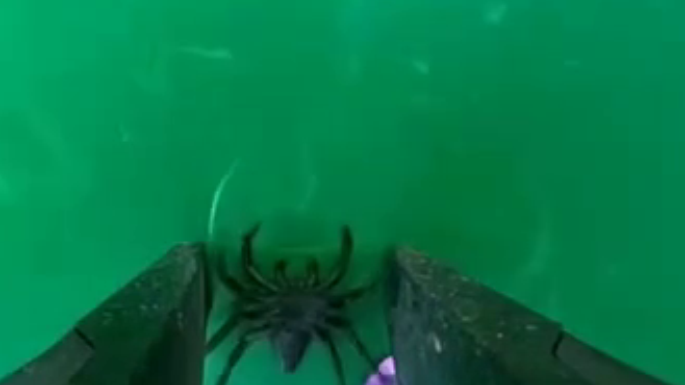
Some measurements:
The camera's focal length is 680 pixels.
The distance from point (115, 254) to the black spider near (288, 311) is 2.8 centimeters.
Relative to the camera, point (561, 259) sits at a depth of 11.1 centimeters.
Point (407, 319) appears at a camera distance of 9.7 centimeters.
The black spider near (288, 311) sits 10.5 centimeters from the camera.
The depth of point (494, 36) is 10.0 centimeters.
